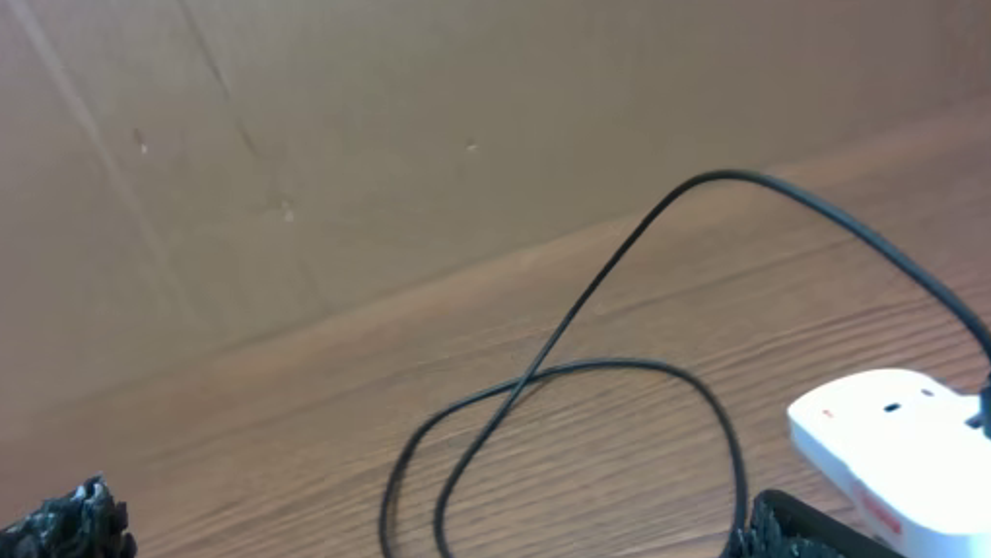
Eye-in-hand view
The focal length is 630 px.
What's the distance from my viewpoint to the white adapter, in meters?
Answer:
Somewhere near 0.207 metres.
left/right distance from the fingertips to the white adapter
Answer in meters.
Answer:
Approximately 0.171 metres right.
